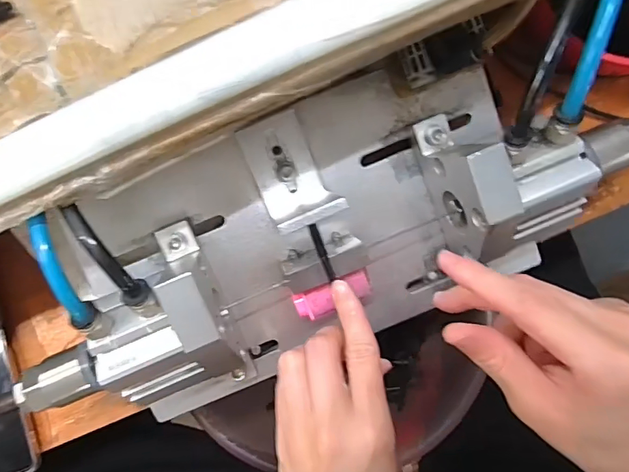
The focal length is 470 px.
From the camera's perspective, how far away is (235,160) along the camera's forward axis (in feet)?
0.917

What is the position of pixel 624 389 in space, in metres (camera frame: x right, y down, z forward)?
(0.117, 0.058, 0.187)

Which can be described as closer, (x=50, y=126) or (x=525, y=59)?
(x=50, y=126)

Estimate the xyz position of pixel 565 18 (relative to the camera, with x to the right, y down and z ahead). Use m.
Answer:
(0.113, -0.098, 0.219)

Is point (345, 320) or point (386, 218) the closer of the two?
point (345, 320)

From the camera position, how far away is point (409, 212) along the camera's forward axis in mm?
308

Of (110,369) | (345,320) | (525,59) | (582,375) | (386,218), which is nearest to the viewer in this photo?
(582,375)

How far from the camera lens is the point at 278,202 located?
0.944 feet

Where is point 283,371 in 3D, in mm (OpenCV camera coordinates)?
(-17, 72, 250)

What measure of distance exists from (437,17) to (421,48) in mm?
58

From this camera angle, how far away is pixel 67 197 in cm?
20.6

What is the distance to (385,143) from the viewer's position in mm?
296

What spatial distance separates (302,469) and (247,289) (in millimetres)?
109

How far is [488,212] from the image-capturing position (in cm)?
24.3

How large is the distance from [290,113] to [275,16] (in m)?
0.084

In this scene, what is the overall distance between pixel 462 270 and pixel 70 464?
0.423m

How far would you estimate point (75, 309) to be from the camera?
0.215 meters

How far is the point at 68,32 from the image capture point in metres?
0.208

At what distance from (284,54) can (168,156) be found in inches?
2.72

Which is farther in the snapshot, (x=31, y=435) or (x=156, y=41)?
(x=31, y=435)

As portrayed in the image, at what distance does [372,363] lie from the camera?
0.248m

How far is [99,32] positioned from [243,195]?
0.118 m

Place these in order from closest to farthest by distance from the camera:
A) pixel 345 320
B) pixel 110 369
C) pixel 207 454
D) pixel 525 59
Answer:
pixel 110 369 → pixel 345 320 → pixel 525 59 → pixel 207 454
